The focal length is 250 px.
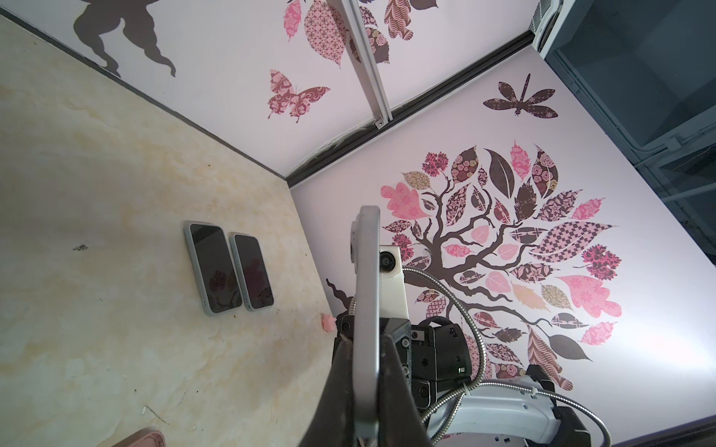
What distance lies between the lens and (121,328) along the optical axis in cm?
27.9

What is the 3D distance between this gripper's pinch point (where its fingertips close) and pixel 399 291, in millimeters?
187

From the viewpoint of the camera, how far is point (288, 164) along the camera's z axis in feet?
2.966

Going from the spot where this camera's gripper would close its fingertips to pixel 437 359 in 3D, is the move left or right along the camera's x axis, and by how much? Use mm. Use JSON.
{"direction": "right", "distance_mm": 86}

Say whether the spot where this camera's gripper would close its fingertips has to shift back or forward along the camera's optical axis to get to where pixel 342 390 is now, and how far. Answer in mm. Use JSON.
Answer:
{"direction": "back", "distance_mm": 27}

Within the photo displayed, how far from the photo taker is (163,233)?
375 mm

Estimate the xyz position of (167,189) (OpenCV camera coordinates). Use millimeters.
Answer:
(-326, -37, 416)

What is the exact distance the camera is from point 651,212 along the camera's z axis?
0.651m

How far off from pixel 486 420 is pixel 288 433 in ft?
1.050

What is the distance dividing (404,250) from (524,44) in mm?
741

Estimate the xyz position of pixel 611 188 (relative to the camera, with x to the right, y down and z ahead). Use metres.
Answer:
(0.685, -0.062, 0.686)

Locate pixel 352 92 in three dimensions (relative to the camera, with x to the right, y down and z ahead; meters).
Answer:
(-0.031, -0.341, 0.755)

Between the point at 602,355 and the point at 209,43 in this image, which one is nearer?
the point at 209,43

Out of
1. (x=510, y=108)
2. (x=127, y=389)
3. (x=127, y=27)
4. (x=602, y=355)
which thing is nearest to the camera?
(x=127, y=389)

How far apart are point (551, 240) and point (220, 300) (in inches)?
32.26

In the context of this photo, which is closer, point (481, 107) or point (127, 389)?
point (127, 389)

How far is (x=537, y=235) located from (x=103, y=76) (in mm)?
1003

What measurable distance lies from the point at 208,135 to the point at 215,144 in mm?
57

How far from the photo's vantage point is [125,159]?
1.216 feet

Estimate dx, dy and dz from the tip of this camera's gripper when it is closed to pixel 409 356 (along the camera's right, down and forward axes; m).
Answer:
(0.044, 0.073, 0.137)

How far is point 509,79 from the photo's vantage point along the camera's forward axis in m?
0.824

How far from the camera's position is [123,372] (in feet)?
0.870

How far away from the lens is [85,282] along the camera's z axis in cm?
26.8

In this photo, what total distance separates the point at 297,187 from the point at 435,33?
0.637 m

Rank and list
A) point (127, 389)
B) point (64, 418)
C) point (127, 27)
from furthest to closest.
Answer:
point (127, 27), point (127, 389), point (64, 418)

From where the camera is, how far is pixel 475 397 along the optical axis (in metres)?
0.329

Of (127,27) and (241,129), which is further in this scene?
(241,129)
